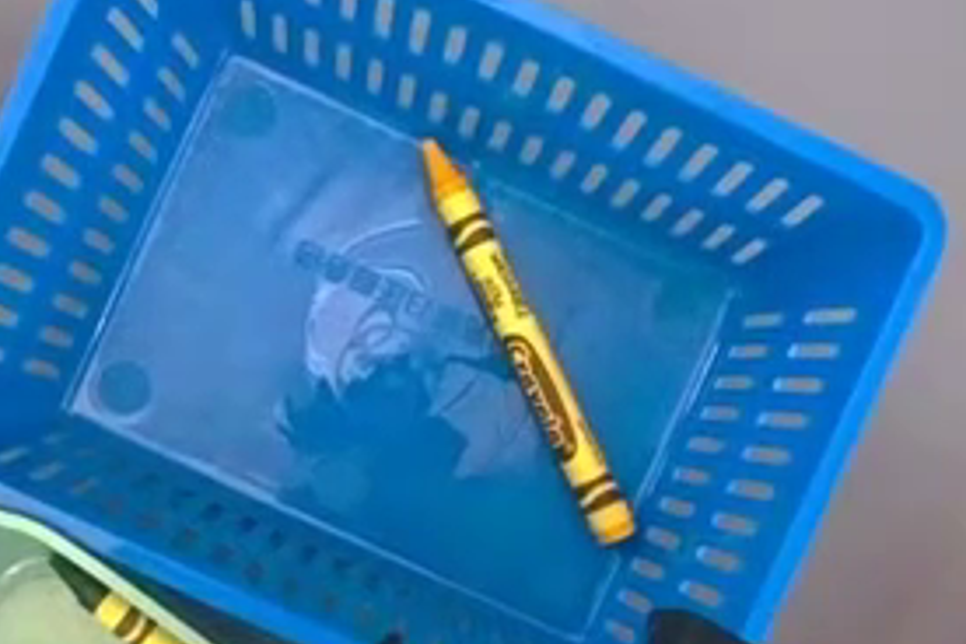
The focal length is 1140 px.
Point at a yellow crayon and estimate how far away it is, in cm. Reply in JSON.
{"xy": [565, 425], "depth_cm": 23.6}
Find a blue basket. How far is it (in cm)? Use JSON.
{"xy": [197, 372], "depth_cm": 24.1}
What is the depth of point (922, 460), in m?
0.249
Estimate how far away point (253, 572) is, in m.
0.202
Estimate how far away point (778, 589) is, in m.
0.191
